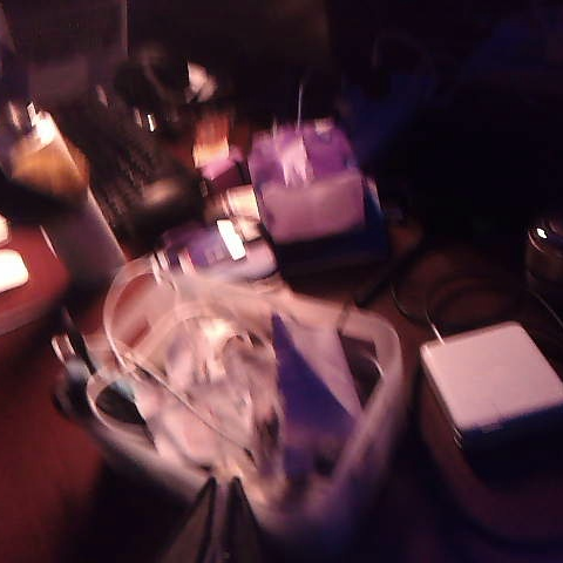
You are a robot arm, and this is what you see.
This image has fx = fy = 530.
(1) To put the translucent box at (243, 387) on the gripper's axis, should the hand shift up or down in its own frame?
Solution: down
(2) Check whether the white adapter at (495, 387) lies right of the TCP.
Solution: yes
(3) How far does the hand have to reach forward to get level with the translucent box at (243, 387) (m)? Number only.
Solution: 0.208
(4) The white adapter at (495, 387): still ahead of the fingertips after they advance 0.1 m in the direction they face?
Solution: yes
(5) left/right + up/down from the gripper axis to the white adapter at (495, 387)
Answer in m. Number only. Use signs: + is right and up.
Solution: 0.159, -0.177
